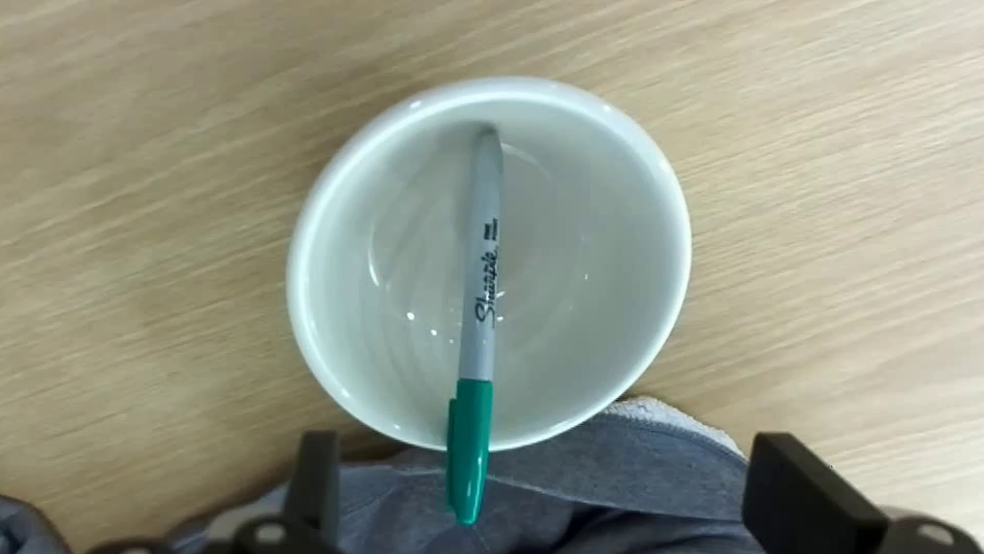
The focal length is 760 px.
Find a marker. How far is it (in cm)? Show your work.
Location: (471, 404)
Edges: (461, 522), (492, 129)
Size in the image = sqrt((492 - 461)^2 + (522 - 129)^2) = 394 px
Real size ≈ 13.6 cm
Distance from the camera = focal length * real size / size in the image = 760 * 13.6 / 394 = 26.2 cm
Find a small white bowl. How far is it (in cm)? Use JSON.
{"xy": [595, 220], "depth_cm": 28.5}
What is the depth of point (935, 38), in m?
0.277
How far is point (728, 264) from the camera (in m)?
0.317
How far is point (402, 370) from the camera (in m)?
0.279
